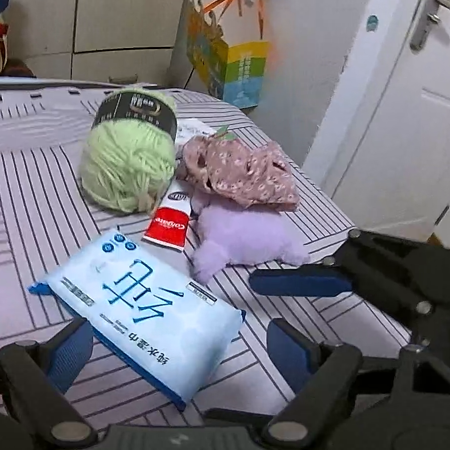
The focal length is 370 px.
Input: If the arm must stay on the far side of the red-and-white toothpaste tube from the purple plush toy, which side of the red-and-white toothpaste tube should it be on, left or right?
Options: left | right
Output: left
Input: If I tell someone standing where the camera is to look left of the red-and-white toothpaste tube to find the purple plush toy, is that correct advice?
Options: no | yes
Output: no
